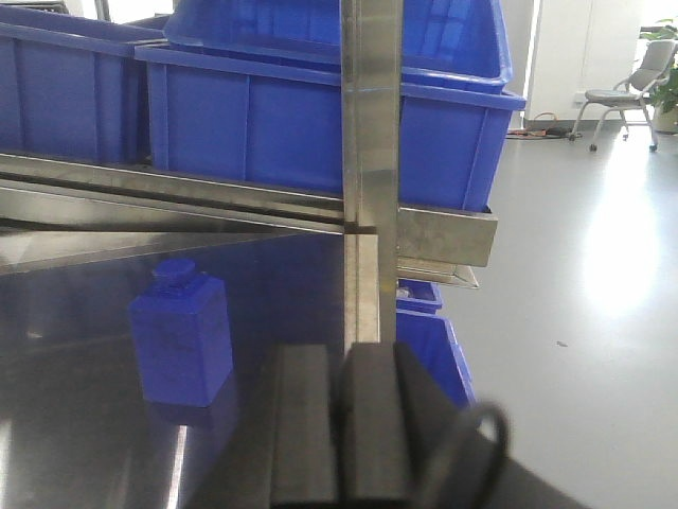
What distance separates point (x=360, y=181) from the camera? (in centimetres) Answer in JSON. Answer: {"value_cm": 59.9}
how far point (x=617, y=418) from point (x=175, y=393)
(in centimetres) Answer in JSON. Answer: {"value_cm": 129.1}
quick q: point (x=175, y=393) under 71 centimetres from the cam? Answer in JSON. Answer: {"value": true}
